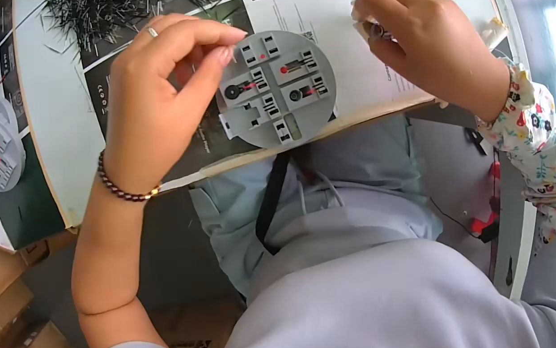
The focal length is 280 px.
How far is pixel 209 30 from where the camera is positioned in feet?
0.498

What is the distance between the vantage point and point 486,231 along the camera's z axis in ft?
1.963

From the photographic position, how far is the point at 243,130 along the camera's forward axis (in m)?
0.235

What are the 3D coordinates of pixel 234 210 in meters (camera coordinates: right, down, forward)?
(-0.067, 0.056, 0.415)

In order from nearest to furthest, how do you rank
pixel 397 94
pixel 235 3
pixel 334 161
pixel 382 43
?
pixel 382 43
pixel 235 3
pixel 397 94
pixel 334 161

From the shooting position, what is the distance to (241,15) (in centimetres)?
22.1

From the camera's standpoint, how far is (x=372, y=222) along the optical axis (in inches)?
13.57

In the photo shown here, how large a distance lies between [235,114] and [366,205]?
0.228 meters

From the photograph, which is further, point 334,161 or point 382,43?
point 334,161

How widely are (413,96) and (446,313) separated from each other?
0.203m

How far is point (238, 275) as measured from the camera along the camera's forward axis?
0.427 metres

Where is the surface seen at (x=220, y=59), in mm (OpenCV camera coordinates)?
(-39, -78, 172)

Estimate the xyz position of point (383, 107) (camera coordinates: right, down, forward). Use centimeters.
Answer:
(10.1, -6.4, 24.6)

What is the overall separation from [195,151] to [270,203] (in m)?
0.186

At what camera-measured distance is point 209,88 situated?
0.556 ft

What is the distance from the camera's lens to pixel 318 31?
227mm

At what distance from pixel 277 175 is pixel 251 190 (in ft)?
0.178

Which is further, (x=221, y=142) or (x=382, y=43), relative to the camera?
(x=221, y=142)

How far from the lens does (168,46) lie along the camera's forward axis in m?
0.134

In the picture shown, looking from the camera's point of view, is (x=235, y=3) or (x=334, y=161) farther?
(x=334, y=161)

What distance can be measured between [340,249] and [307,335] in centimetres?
15.6

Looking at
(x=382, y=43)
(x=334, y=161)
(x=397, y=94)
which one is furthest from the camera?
(x=334, y=161)

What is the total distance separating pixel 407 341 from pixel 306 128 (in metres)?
0.190
